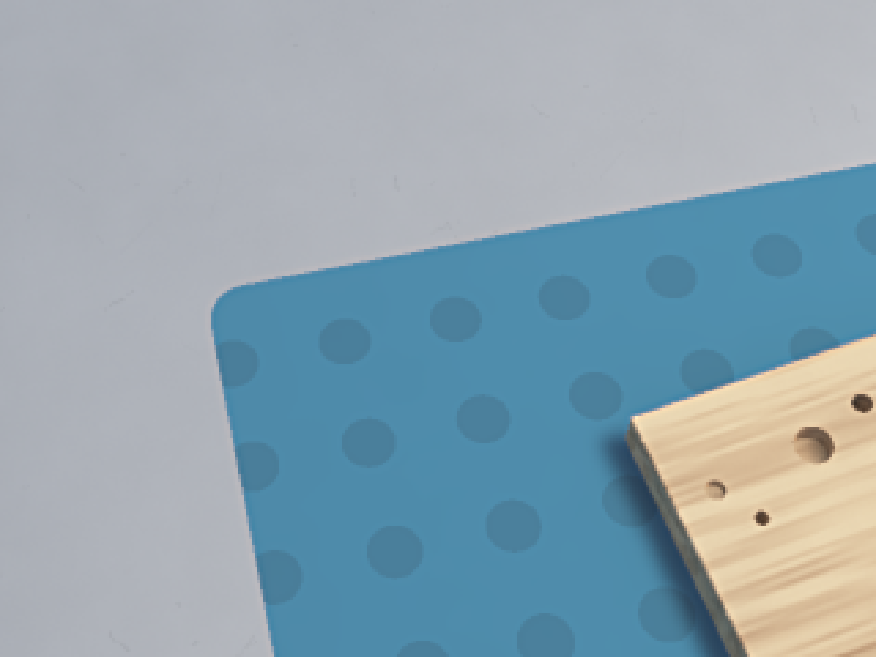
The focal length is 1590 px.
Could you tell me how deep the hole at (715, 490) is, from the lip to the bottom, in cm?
0.4
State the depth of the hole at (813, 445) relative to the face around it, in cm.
0.8
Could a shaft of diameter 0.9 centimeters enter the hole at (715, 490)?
No.
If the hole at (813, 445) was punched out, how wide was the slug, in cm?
1.2
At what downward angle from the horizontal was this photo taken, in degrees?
61
